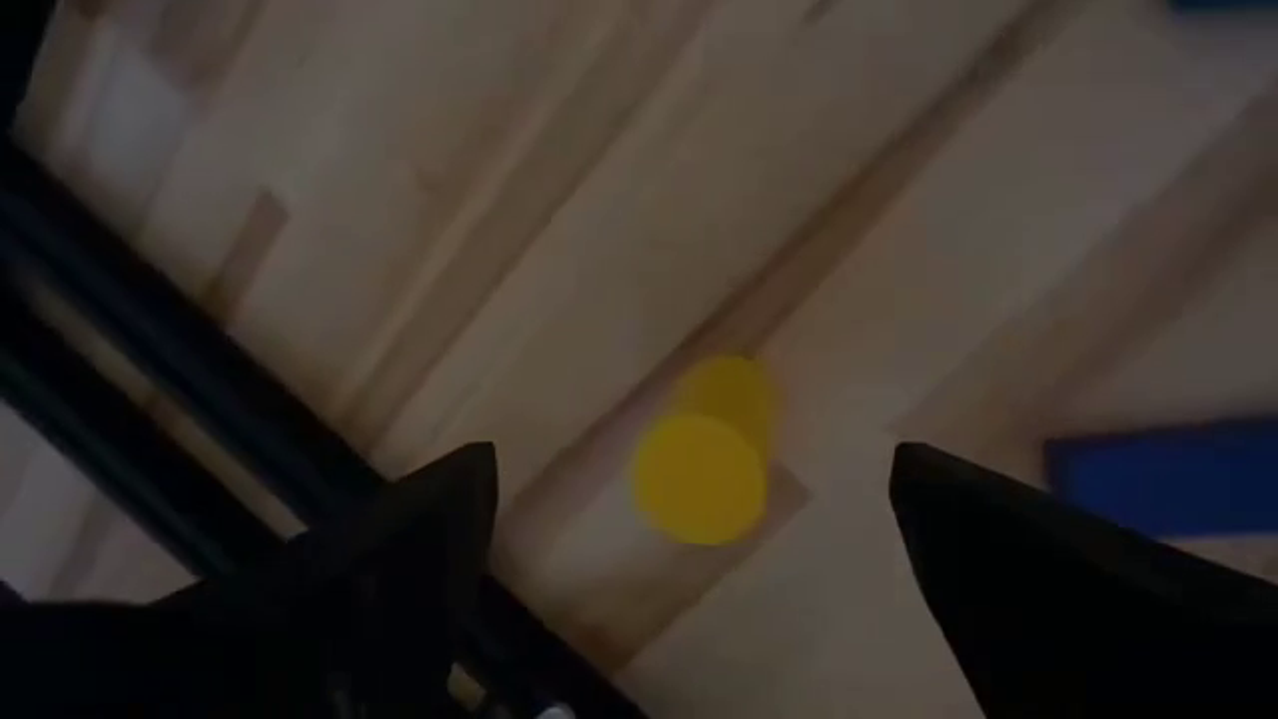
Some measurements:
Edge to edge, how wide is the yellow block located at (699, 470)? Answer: 26 mm
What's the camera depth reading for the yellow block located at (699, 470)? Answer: About 131 mm from the camera.
